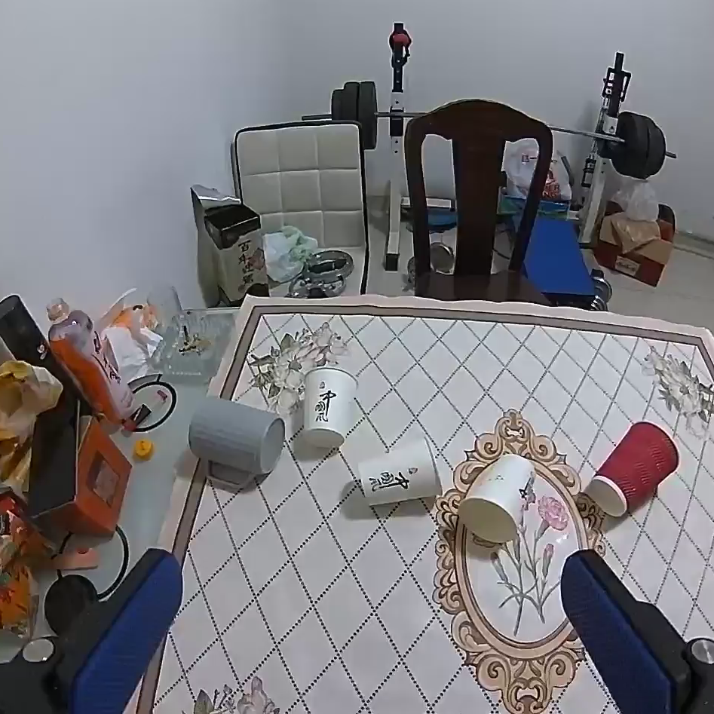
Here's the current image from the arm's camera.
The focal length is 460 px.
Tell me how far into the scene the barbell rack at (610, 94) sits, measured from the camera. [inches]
59.9 inches
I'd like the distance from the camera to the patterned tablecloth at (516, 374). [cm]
69.2 centimetres
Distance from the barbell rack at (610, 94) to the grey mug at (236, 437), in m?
2.197 metres
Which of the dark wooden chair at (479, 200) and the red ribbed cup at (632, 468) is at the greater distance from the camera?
the dark wooden chair
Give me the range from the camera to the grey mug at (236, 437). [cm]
55.1 centimetres
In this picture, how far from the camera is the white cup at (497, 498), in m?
0.490 metres
